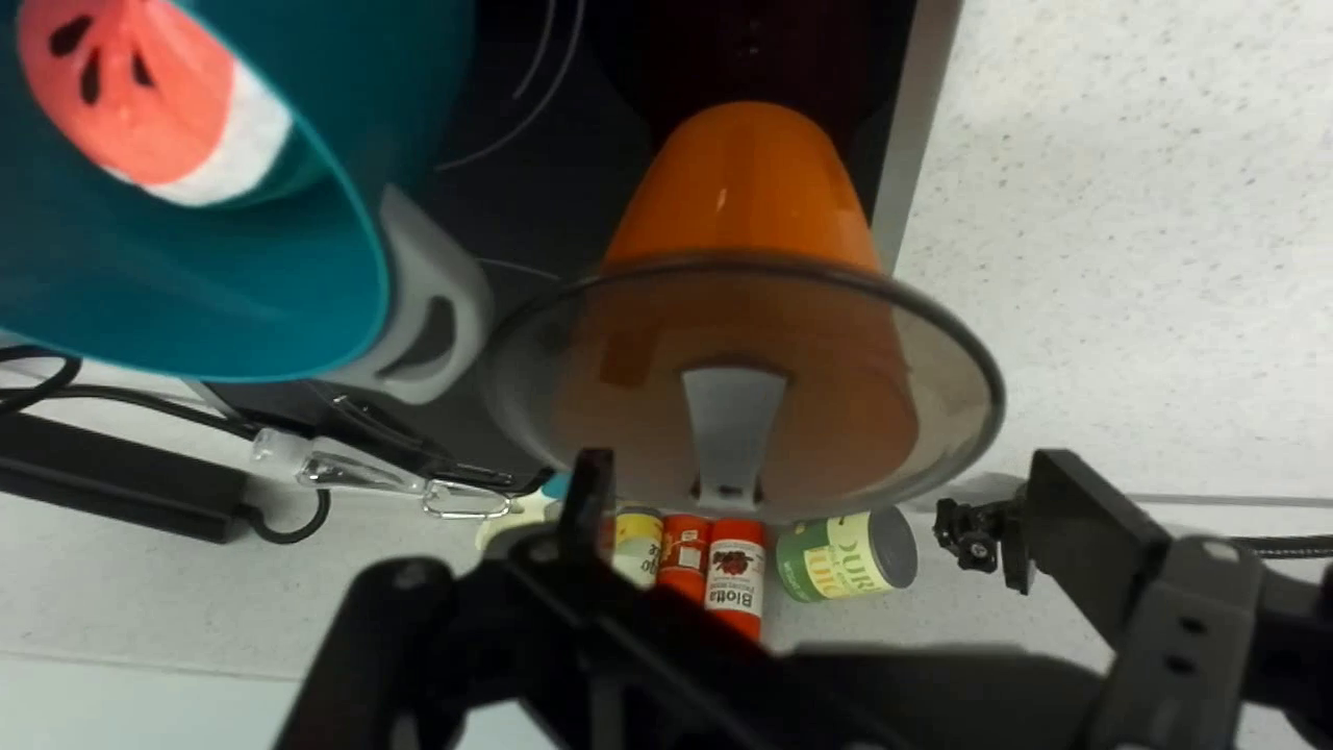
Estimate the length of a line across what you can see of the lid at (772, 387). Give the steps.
True size ≈ 10.5 cm
Opposite edges: (484, 357), (1002, 411)
Apparent size = sqrt((1002 - 484)^2 + (411 - 357)^2) = 521 px
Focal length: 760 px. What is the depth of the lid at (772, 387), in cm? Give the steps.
Distance from the camera = focal length * true size / apparent size = 760 * 10.5 / 521 = 15.3 cm
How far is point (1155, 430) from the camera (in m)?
0.315
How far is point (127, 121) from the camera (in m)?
0.147
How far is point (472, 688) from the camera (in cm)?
11.3
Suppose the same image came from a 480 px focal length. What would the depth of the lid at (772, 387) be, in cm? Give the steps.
Distance from the camera = focal length * true size / apparent size = 480 * 10.5 / 521 = 9.7 cm
